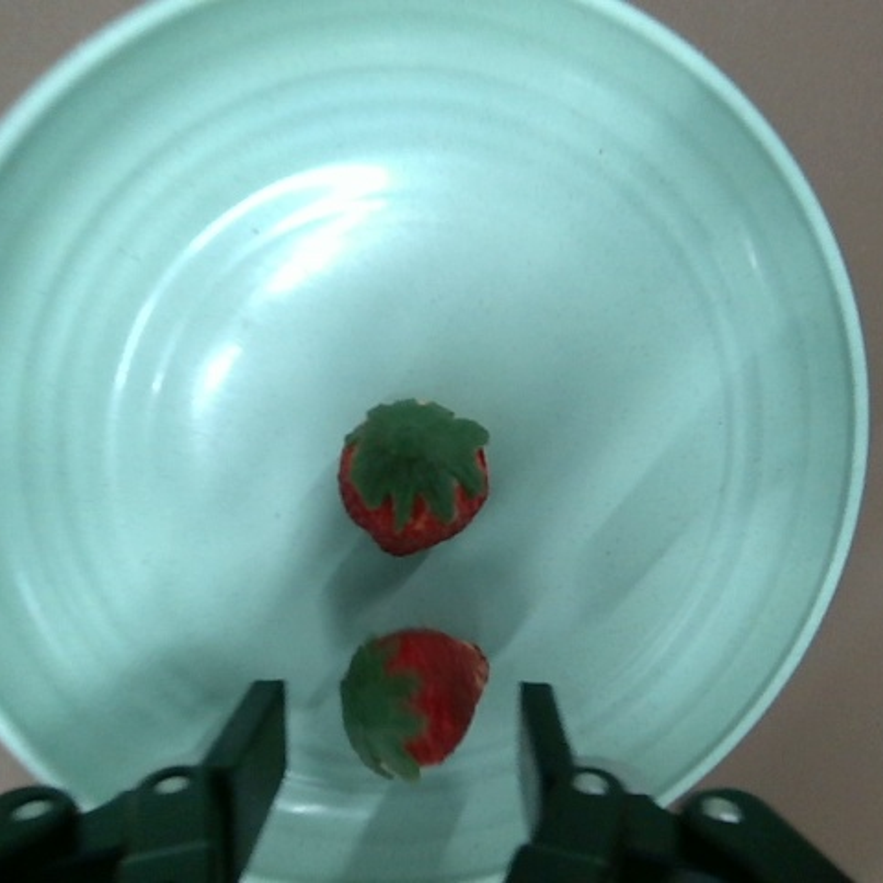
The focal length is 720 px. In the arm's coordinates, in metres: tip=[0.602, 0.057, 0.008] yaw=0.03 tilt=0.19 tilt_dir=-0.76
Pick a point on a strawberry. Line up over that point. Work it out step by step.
Strawberry: pixel (412, 685)
Going straight down, the gripper lands at: (400, 719)
Offset right in the picture ~ 0.002 m
Offset up in the picture ~ 0.014 m
Picture right, in the arm's axes = (cos(yaw), sin(yaw)) = (cos(0.03), sin(0.03)) = (1.000, 0.030)
Picture up, in the arm's axes = (-sin(yaw), cos(yaw)) = (-0.030, 1.000)
Move = offset right * picture right + offset up * picture up = 0.002 * (1.000, 0.030) + 0.014 * (-0.030, 1.000) = (0.002, 0.014) m
Goal = tip + move = (0.602, 0.057) + (0.002, 0.014) = (0.604, 0.071) m
Length of the move = sqrt(0.002**2 + 0.014**2) = 0.014 m
Lined up already (within 0.02 m)? 0.014 < 0.02, so yes
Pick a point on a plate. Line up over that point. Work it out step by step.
Plate: pixel (265, 219)
Going straight down, the gripper lands at: (400, 719)
Offset right in the picture ~ -0.024 m
Offset up in the picture ~ 0.112 m
Picture right, in the arm's axes = (cos(yaw), sin(yaw)) = (cos(0.03), sin(0.03)) = (1.000, 0.030)
Picture up, in the arm's axes = (-sin(yaw), cos(yaw)) = (-0.030, 1.000)
Move = offset right * picture right + offset up * picture up = -0.024 * (1.000, 0.030) + 0.112 * (-0.030, 1.000) = (-0.027, 0.111) m
Goal = tip + move = (0.602, 0.057) + (-0.027, 0.111) = (0.575, 0.168) m
Length of the move = sqrt((-0.027)**2 + 0.111**2) = 0.114 m
Lined up already (within 0.02 m)? 0.114 >= 0.02, so no
